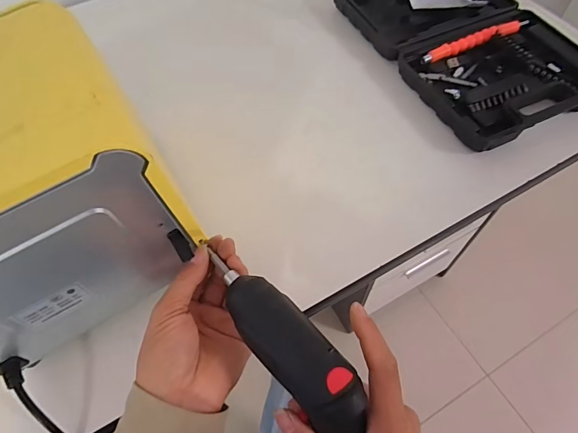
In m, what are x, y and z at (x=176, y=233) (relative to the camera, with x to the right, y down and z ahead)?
(-0.084, 0.013, 0.290)

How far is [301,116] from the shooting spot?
0.470 metres

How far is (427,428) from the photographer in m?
1.000

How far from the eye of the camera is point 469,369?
1074 millimetres

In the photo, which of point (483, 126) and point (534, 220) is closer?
point (483, 126)

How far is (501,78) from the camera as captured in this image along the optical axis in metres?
0.469

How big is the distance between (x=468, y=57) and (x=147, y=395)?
0.517 meters

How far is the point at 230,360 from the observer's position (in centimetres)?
28.2

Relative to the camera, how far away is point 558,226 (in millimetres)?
1570

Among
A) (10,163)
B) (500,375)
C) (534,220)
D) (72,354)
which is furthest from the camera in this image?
(534,220)

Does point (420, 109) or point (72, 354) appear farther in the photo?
point (420, 109)

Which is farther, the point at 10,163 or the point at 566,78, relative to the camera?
the point at 566,78

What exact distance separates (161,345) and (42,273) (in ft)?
0.461

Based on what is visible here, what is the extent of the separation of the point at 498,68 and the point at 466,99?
7.8 cm

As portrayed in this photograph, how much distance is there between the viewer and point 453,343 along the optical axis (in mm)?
1121

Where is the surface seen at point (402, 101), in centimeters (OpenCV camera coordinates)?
(14.1, -14.3, 47.6)

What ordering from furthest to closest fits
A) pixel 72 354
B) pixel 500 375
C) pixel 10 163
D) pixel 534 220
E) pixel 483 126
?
pixel 534 220
pixel 500 375
pixel 483 126
pixel 72 354
pixel 10 163

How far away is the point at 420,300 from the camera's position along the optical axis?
1.183 m

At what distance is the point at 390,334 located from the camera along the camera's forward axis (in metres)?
1.103

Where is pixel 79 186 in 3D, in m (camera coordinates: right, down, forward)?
(-0.167, -0.024, 0.313)

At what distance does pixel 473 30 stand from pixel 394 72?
12.3 cm

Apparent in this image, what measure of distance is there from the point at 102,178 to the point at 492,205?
37.5cm
